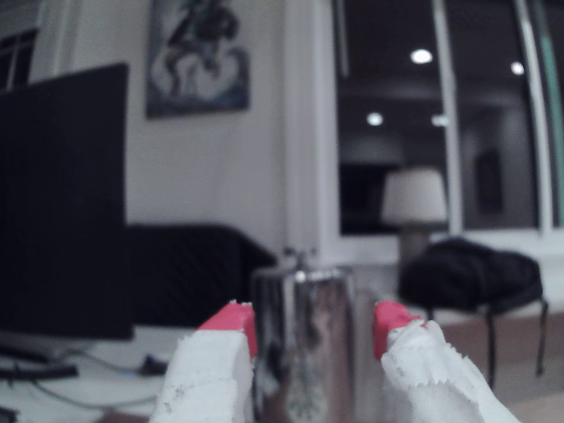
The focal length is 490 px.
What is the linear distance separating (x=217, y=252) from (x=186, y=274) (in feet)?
0.25

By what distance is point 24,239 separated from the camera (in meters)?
0.57

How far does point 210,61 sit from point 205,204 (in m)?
0.32

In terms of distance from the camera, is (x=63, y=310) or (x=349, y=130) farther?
(x=349, y=130)

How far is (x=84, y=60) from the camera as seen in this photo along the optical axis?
1.05m

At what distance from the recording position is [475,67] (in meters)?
1.04

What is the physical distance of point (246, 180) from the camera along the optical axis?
1.03 meters

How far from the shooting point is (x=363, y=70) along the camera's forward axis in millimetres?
1053

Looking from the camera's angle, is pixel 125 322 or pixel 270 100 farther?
pixel 270 100

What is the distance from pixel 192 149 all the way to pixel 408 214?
487 mm

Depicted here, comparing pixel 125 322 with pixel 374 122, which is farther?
pixel 374 122

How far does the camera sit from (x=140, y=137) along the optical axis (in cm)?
104.2

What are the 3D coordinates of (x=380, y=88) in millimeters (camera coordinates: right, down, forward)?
(219, -281, 1051)

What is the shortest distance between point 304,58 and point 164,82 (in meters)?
0.32

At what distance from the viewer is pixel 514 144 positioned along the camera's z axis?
3.413 ft

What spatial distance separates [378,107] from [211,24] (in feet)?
1.42

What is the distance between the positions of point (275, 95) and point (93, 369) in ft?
2.24

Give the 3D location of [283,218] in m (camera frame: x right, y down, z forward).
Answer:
(0.003, 0.015, 1.027)

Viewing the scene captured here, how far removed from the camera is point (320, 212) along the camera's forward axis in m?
1.01

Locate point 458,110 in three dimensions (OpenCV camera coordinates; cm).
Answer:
(40.4, -23.9, 104.5)

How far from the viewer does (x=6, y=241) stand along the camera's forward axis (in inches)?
22.43
